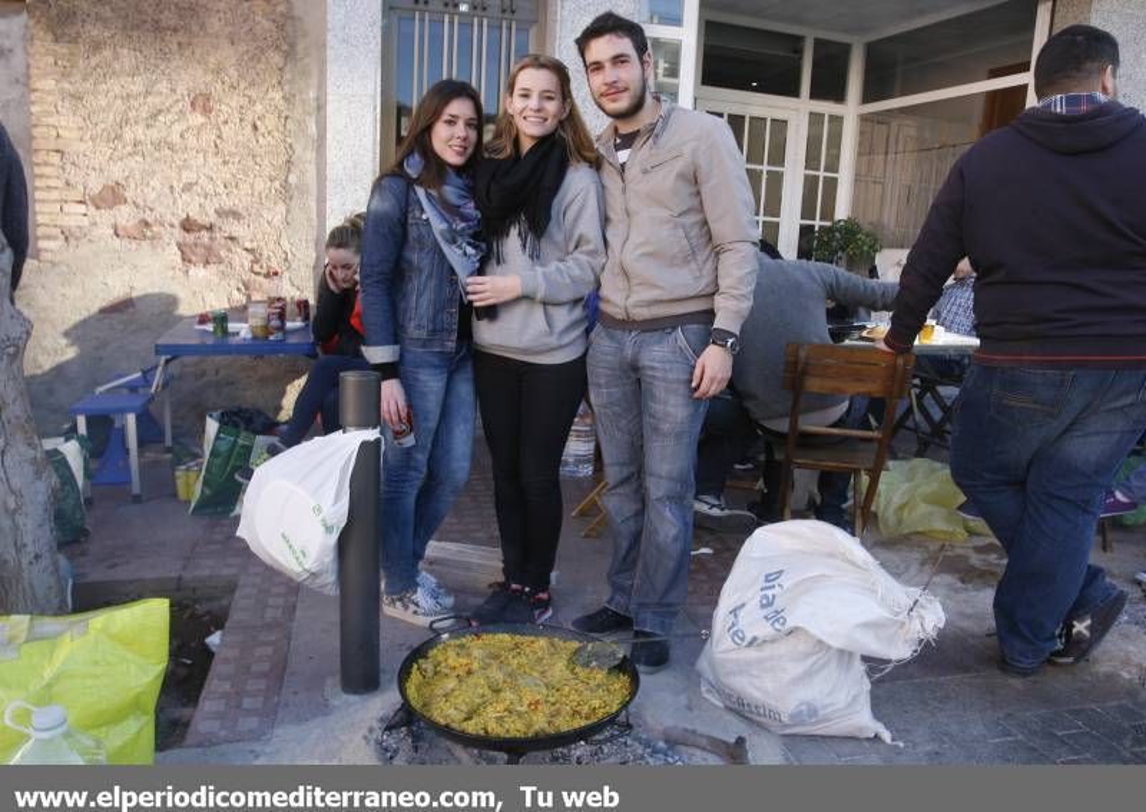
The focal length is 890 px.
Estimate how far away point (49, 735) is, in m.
1.82
